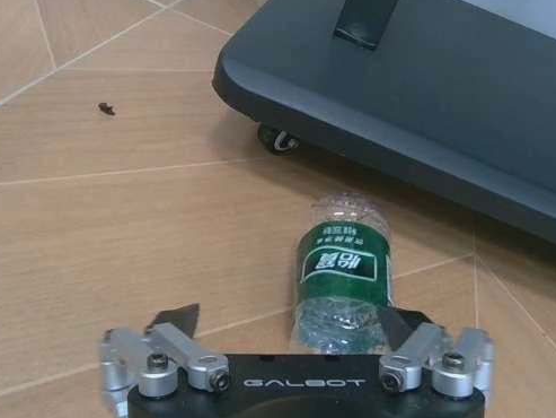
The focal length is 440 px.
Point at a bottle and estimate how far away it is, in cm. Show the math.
Position in the image: (344, 285)
Edge pixels: (296, 271), (390, 275)
Size in the image = √((390 - 296)² + (275 - 271)²) = 94 px
Real size ≈ 5.3 cm
Distance = focal length · real size / size in the image = 440 · 5.3 / 94 = 24.8 cm
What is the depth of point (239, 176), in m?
0.359
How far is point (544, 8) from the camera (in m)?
0.611
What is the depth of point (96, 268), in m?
0.266
